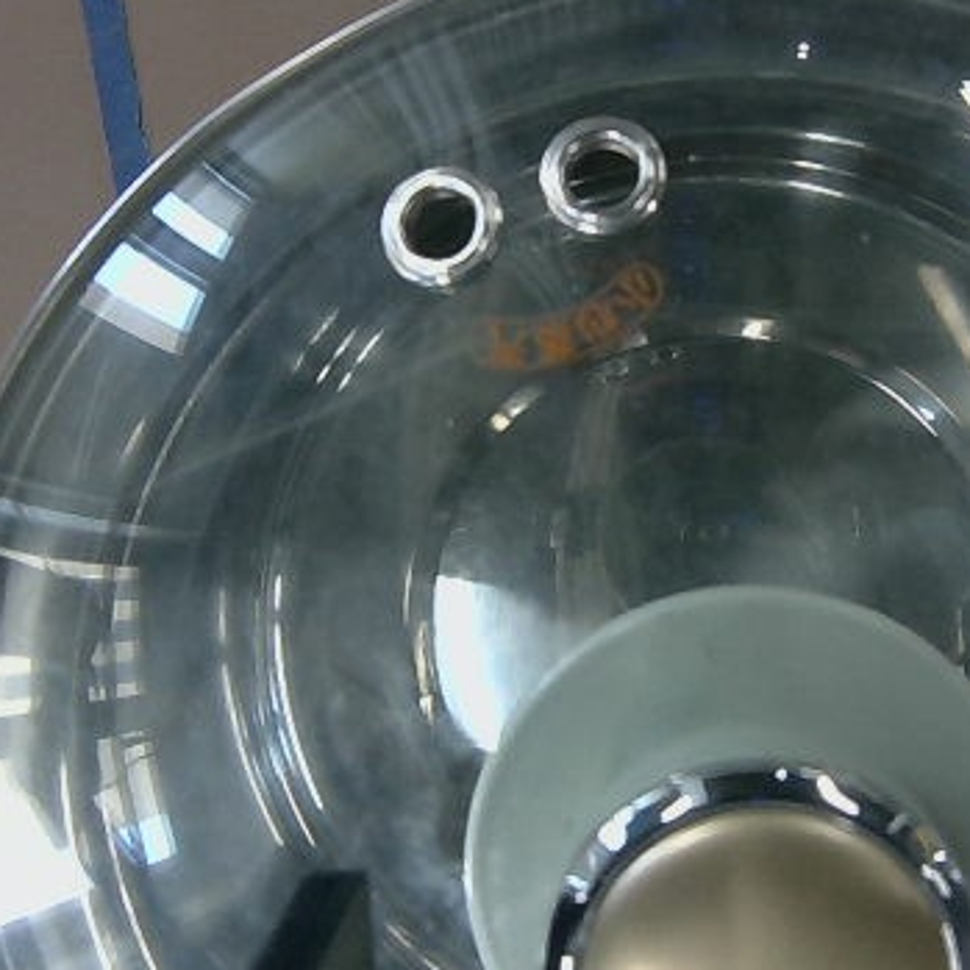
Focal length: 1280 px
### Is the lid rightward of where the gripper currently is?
yes

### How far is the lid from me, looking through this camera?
about 261 mm

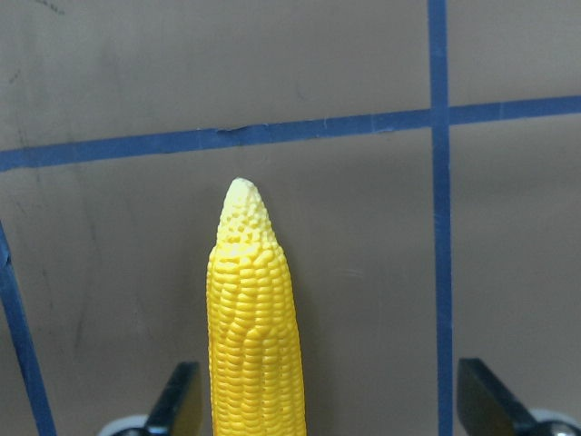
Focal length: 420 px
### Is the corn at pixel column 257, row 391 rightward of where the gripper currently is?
no

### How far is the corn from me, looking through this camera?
about 196 mm

